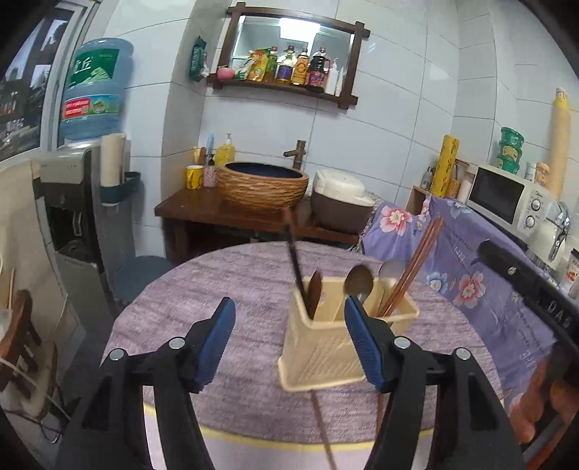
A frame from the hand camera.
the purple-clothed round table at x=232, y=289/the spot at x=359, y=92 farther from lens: The spot at x=359, y=92
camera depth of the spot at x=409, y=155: 1.109 meters
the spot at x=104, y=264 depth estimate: 0.620 meters
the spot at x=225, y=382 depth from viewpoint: 0.251 meters
